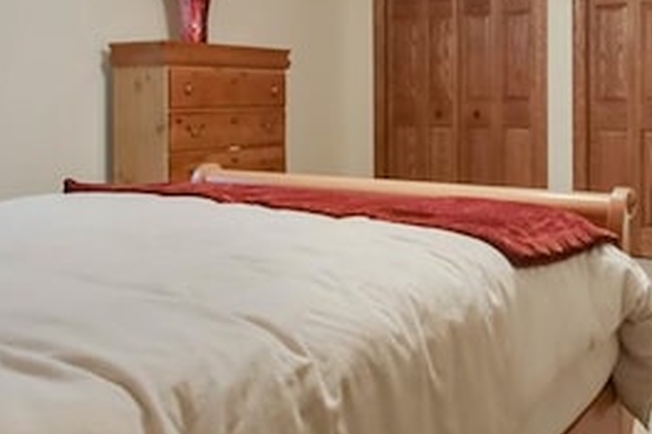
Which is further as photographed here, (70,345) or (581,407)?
(581,407)

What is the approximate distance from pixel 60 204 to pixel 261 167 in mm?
2204

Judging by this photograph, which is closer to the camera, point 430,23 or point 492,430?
point 492,430

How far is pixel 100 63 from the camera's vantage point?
4058 millimetres

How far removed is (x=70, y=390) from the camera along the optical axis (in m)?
0.83

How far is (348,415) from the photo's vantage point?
963 mm

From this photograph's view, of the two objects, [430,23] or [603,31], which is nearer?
[603,31]

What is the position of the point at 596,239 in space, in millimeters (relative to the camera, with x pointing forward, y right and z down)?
(1609, 597, 54)

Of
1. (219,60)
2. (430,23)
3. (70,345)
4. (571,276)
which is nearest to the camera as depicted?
(70,345)

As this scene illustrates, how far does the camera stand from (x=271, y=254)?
1.33 metres

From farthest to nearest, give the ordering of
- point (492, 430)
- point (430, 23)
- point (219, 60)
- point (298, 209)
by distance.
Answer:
point (430, 23) → point (219, 60) → point (298, 209) → point (492, 430)

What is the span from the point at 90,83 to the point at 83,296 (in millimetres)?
3105

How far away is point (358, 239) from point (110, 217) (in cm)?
68

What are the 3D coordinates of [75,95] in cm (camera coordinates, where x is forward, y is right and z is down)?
(399, -116, -61)

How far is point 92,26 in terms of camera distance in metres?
4.01

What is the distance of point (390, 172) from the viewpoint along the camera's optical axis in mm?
5464

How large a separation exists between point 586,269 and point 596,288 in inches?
1.9

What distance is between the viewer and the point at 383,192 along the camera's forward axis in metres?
2.20

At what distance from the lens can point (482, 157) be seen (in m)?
4.96

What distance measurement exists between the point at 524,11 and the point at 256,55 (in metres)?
1.75

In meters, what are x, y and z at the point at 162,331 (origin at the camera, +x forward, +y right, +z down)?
(0.97, -0.18, 0.13)

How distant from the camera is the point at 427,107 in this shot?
5.20 meters

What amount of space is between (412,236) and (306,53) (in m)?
4.00
